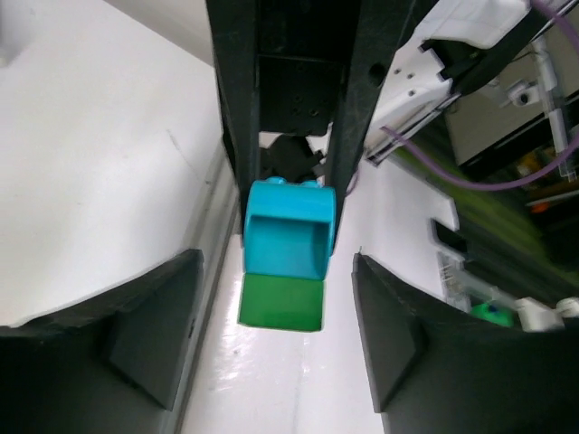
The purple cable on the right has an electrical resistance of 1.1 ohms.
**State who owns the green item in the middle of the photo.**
can't tell from the photo

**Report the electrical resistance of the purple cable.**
The purple cable's electrical resistance is 1.1 ohms.

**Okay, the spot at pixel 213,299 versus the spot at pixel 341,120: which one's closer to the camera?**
spot at pixel 341,120

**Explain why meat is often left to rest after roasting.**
Resting helps the meat hold on to its juices when it is cut.

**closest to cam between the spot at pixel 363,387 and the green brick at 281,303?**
green brick at 281,303

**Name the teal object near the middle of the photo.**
a toy brick

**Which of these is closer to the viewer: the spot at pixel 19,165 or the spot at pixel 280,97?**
spot at pixel 280,97

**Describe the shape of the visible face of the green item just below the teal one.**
rectangular

